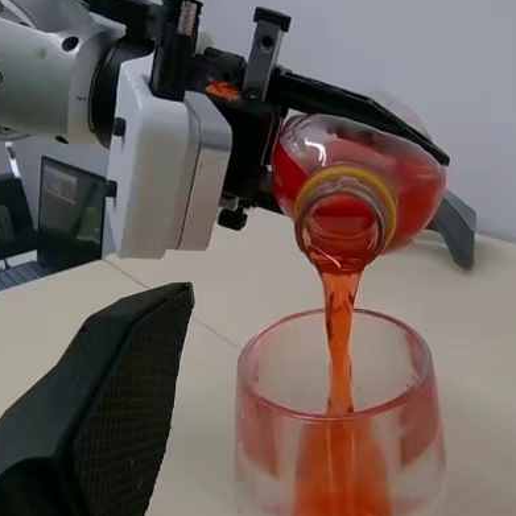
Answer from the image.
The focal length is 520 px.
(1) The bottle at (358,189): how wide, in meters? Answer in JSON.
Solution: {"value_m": 0.055}
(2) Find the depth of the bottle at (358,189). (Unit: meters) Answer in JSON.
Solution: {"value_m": 0.157}
